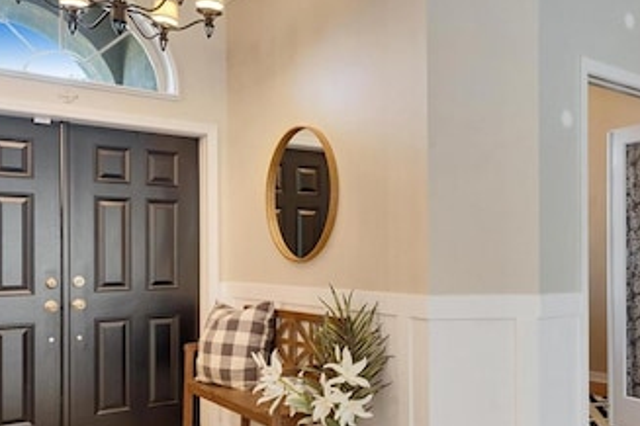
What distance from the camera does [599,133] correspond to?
5.81m

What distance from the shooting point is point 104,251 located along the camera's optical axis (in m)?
4.42

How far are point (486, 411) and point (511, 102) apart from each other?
1380 millimetres

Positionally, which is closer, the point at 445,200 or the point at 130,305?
the point at 445,200

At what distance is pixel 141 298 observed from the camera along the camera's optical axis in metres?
4.53

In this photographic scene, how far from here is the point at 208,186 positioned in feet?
15.4

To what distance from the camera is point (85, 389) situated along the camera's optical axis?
432 centimetres

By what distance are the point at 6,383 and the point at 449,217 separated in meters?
2.84

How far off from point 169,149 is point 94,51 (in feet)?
2.37

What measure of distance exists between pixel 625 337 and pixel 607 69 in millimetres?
2011

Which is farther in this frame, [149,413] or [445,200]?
[149,413]

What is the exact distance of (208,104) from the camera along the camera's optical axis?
4717mm

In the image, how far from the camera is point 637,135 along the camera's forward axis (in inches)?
162

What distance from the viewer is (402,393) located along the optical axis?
3017 millimetres

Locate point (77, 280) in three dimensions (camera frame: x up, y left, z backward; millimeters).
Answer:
(-424, 1441, -4331)

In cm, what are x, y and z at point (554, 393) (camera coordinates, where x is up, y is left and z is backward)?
(-82, -106, -281)

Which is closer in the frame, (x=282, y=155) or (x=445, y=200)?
(x=445, y=200)

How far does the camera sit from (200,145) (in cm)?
477

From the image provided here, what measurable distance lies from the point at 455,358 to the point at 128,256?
2.46 meters

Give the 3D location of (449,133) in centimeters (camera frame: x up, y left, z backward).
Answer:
(35, -58, -289)

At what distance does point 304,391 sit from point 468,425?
79 cm
